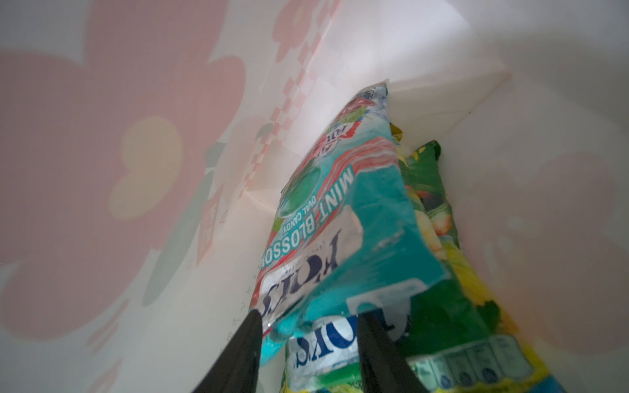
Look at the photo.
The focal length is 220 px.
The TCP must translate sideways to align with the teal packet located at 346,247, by 0.6 in right.
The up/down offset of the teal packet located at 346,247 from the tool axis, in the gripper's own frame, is 1.4 in up.
